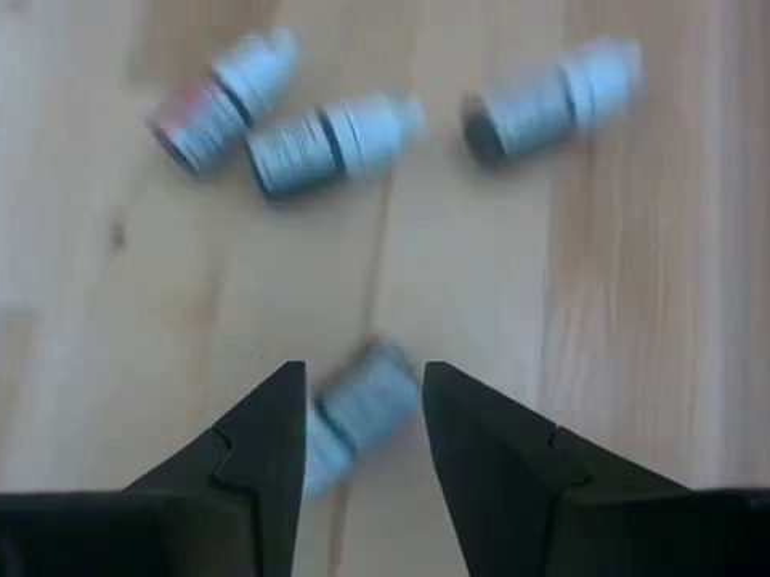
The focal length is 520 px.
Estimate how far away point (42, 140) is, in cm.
16.4
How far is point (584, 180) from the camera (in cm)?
14.3
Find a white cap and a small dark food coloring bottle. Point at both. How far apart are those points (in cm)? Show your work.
White cap: at (255, 69), depth ≈ 14.3 cm
Small dark food coloring bottle: at (518, 119), depth ≈ 13.0 cm
Offset across the image ≈ 7.0 cm
Depth offset = 14.3 - 13.0 = 1.3 cm
Straight-line distance = √(offset across the image² + depth offset²) = √(7.0² + 1.3²) = 7.1 cm
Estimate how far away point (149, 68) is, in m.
0.17
